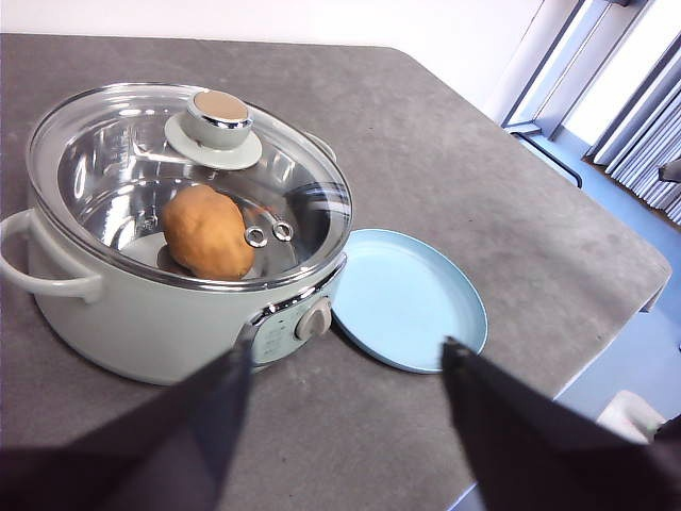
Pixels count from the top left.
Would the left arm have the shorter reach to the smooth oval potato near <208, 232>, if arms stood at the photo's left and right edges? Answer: yes
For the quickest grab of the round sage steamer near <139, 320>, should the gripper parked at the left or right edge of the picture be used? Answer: left
